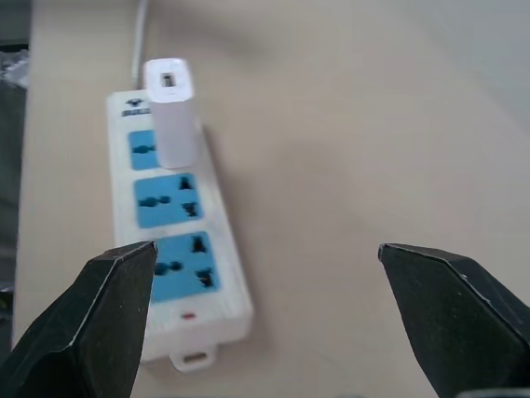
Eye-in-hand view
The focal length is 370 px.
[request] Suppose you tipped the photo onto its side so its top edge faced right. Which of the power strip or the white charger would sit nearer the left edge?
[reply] The power strip
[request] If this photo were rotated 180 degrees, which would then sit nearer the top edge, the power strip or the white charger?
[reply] The power strip
